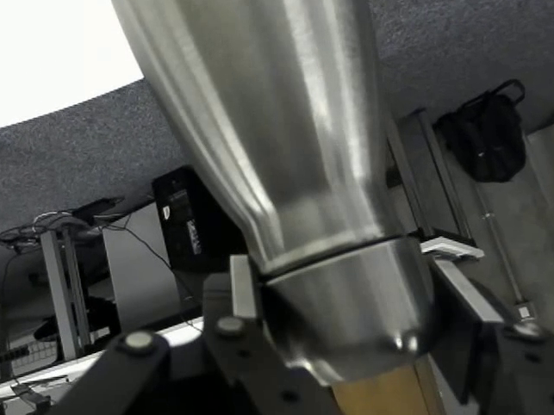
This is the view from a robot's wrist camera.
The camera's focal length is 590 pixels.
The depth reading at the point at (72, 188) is 252 cm.
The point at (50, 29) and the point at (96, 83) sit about 9 cm from each other.
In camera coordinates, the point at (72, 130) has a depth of 205 cm.
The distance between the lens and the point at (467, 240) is 240 cm.
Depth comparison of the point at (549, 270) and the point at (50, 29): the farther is the point at (549, 270).
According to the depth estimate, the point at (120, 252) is 297 cm from the camera.
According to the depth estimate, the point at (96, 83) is 51 cm from the camera.
